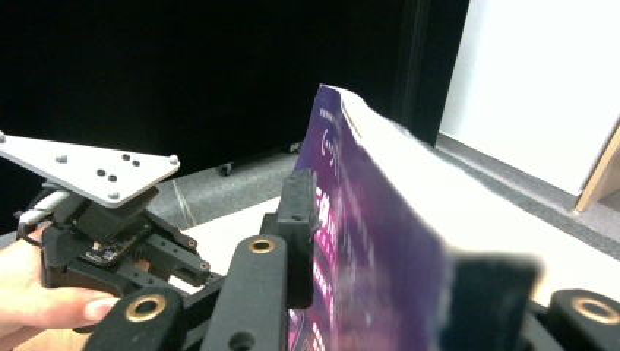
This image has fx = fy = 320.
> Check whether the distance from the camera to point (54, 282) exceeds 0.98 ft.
No
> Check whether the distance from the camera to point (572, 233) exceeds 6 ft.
No
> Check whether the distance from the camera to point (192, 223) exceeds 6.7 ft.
No
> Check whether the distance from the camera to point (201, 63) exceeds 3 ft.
Yes
